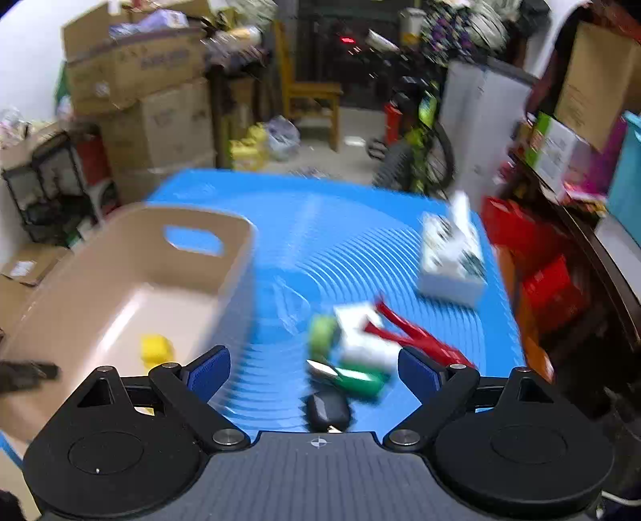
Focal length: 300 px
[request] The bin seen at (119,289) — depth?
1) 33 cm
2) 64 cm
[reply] 1
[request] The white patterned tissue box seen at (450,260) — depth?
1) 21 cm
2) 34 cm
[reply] 2
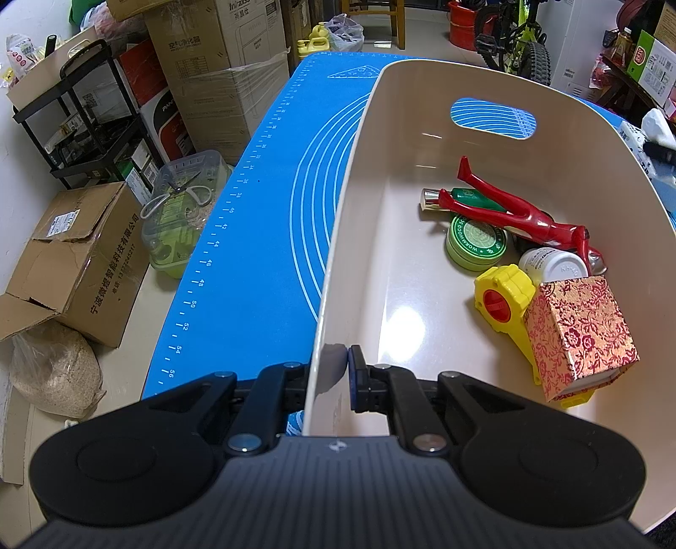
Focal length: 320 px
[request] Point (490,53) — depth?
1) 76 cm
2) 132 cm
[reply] 1
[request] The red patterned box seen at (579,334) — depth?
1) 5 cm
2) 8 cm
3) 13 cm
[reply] 3
